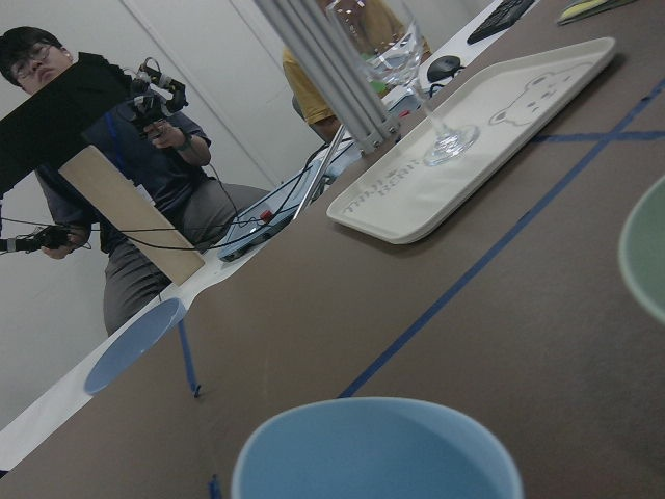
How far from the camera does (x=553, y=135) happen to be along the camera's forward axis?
51.0 cm

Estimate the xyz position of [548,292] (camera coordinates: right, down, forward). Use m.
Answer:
(0.140, 0.026, 0.316)

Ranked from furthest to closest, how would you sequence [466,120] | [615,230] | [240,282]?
[466,120] → [240,282] → [615,230]

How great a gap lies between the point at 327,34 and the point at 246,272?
371 millimetres

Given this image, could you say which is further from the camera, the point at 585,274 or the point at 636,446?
the point at 585,274

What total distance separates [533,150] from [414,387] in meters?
0.325

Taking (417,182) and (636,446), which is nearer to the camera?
(636,446)

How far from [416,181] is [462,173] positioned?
0.061 meters

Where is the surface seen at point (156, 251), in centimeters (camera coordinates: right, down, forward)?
(-35.4, -0.2, 96.9)

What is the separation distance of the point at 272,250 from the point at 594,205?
1.160 ft

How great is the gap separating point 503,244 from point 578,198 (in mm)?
77

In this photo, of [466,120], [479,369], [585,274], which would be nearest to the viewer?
[479,369]

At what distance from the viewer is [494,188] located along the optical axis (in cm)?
47.4

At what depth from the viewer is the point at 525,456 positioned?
8.84 inches

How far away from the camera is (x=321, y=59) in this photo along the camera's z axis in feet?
2.324

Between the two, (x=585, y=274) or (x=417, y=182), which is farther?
(x=417, y=182)

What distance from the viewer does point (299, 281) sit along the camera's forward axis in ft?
1.595

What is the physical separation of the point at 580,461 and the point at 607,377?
0.051 metres

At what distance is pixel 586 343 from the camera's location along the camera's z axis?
0.876ft

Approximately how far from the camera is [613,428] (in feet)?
0.717

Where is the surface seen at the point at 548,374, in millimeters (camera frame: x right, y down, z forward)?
(116, 66, 260)

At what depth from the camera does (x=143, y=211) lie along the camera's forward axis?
3.136ft

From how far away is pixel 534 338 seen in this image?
28.6 centimetres
